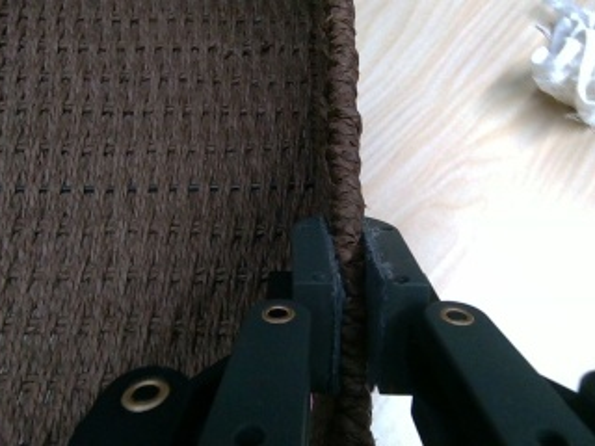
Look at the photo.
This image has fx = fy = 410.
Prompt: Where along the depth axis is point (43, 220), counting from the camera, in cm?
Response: 19.2cm

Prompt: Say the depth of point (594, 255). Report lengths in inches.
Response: 8.9in

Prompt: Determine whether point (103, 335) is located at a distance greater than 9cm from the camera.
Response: yes

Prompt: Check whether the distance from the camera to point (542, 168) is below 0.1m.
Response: no

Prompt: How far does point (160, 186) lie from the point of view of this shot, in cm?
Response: 19.5cm

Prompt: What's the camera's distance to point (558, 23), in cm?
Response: 27.7cm

